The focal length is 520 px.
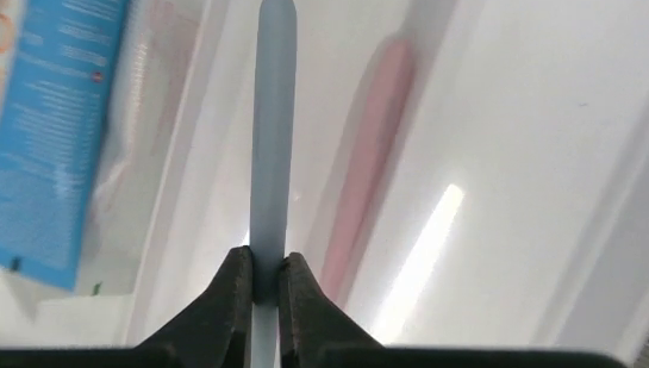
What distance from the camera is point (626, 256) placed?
0.23 metres

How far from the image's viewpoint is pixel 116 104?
0.18 meters

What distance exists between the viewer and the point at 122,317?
231 mm

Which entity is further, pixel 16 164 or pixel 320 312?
pixel 16 164

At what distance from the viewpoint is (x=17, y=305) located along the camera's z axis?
0.23 m

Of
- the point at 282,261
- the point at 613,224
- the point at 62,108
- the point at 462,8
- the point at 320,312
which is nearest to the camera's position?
the point at 320,312

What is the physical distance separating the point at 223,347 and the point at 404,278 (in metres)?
0.16

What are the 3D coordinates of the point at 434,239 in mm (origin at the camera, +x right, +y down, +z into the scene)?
(46, 24, 226)

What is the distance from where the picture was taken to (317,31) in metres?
0.21

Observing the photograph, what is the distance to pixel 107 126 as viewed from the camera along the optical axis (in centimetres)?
18.0

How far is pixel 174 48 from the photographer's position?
0.18m

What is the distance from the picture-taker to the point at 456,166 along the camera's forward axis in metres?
0.22

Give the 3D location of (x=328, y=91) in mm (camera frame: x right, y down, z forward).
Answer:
(1, -37, 211)

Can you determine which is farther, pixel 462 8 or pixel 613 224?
pixel 613 224

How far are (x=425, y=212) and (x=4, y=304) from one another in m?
0.20

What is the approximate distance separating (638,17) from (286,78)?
164 mm

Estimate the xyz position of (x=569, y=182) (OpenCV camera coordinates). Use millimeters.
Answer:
(100, 0, 221)

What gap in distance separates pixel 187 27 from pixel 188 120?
4.4cm

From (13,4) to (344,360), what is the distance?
18.8cm

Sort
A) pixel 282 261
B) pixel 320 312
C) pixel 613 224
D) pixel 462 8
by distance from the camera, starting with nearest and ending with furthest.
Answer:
1. pixel 320 312
2. pixel 282 261
3. pixel 462 8
4. pixel 613 224

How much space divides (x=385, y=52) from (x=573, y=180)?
0.09 metres

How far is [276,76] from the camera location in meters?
0.11

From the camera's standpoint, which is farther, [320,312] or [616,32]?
[616,32]
